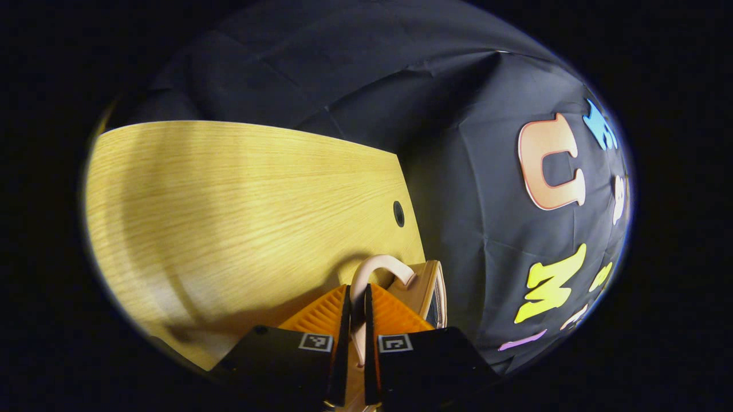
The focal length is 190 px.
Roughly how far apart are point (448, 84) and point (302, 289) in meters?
0.561

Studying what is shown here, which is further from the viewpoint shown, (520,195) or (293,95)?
(293,95)

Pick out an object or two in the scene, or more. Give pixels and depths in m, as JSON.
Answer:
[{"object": "pink handle", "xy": [378, 262], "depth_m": 0.162}, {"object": "suitcase shell", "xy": [428, 283], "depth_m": 0.188}]

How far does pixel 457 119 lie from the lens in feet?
1.213

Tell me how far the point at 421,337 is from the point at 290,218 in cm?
12.4

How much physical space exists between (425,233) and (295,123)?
0.563 meters

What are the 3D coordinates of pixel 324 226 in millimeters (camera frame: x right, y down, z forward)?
(-37, 18, 163)

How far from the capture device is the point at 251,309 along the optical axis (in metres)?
0.081

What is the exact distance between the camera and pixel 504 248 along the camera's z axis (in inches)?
15.41

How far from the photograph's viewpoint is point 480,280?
1.433ft

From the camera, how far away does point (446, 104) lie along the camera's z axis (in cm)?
36.9

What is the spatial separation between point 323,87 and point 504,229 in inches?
26.00

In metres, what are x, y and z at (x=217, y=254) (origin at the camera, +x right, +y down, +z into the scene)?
(-0.082, 0.028, 0.075)

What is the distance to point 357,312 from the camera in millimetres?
113

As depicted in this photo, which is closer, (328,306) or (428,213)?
(328,306)

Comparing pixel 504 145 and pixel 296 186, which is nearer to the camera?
pixel 296 186

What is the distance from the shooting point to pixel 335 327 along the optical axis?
0.081 metres

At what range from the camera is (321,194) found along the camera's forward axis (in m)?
0.170
